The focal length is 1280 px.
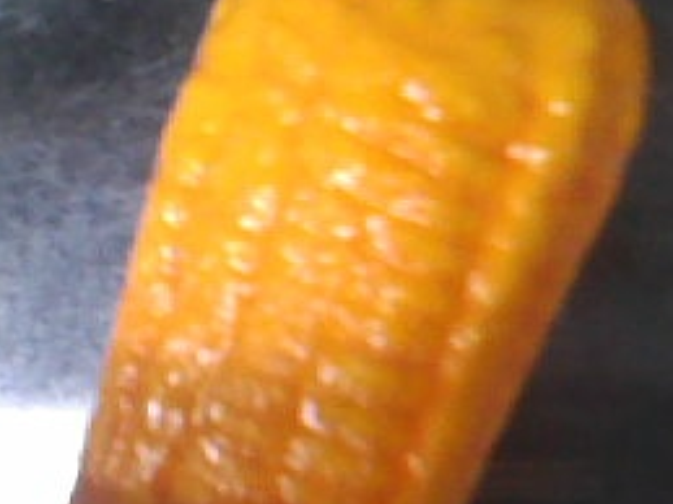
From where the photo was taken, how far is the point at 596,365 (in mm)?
159

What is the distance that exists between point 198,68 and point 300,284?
2.5cm

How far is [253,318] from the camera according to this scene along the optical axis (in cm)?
12.3

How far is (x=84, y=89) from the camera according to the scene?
0.164 metres

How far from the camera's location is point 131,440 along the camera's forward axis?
0.420 feet

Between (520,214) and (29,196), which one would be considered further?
(29,196)

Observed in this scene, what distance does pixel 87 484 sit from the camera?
13.1cm

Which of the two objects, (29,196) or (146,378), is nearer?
(146,378)

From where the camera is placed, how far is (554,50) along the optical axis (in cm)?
11.8

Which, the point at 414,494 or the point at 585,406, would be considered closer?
the point at 414,494

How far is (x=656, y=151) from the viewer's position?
0.515 ft

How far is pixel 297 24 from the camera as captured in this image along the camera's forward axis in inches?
4.80

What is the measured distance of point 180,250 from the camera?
0.126m

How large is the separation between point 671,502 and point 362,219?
0.214ft

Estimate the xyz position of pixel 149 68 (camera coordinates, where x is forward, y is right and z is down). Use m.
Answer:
(0.163, -0.024, -0.023)

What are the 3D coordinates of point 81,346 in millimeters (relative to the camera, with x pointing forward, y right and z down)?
(165, -33, 12)

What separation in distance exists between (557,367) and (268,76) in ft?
0.195

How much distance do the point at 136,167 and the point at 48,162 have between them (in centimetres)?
1.2

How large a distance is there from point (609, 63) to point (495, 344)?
28mm

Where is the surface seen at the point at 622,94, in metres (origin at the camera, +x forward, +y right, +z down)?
(0.121, 0.027, -0.015)

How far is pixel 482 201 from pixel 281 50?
0.079 ft
